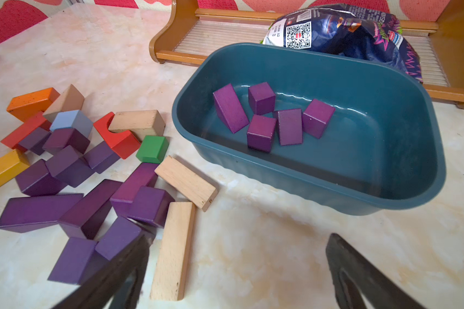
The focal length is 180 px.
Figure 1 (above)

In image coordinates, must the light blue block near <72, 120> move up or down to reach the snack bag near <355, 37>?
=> up
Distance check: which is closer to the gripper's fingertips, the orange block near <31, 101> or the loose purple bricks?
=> the loose purple bricks
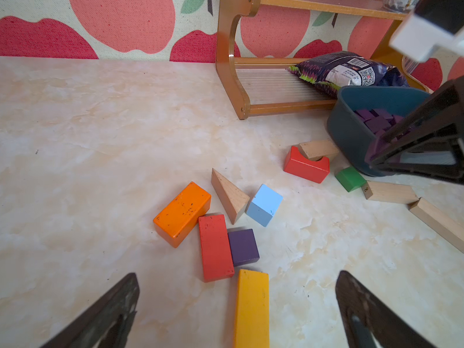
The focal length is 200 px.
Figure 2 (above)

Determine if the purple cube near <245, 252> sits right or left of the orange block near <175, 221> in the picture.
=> right
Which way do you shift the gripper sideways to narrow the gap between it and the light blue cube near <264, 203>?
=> right
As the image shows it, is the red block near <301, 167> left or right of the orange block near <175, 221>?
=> right
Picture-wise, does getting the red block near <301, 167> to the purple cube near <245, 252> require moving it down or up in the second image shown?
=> down
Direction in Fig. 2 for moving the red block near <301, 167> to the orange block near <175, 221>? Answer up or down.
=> down
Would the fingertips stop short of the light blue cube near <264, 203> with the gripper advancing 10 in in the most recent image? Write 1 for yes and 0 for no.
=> 0
